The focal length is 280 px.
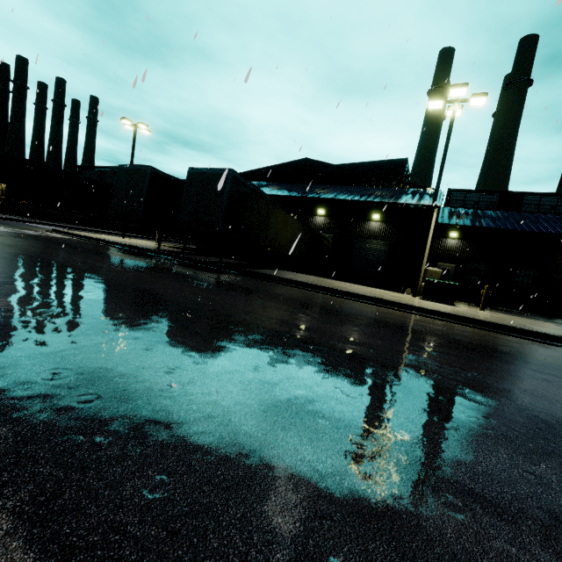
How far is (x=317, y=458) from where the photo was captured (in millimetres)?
1994

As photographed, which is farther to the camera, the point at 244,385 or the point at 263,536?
the point at 244,385

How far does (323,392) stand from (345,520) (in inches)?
57.1

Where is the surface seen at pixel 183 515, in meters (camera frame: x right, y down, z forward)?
(-0.50, 1.19, 1.43)

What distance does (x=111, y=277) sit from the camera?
7.53 m

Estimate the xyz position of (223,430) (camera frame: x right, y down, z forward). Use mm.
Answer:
(-435, 1131, 2123)

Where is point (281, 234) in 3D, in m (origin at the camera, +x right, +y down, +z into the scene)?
(0.03, -2.85, 17.36)

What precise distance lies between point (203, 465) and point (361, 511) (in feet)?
3.21

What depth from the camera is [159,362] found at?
121 inches

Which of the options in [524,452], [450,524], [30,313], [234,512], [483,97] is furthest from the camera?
[483,97]

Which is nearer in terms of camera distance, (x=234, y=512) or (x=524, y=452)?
(x=234, y=512)

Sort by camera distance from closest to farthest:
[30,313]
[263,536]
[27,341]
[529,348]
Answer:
[263,536] → [27,341] → [30,313] → [529,348]

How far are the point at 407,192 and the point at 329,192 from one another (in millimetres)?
5746

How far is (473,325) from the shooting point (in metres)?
9.40

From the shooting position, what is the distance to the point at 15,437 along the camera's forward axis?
1.74 metres

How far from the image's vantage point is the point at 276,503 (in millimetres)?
1584

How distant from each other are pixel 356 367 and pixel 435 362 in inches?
71.1

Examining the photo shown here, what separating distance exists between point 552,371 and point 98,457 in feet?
24.6

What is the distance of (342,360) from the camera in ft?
13.4

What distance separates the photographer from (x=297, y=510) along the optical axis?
1562 millimetres

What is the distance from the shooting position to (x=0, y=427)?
5.90 feet

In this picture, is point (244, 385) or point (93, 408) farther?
point (244, 385)

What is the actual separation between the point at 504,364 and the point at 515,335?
464cm
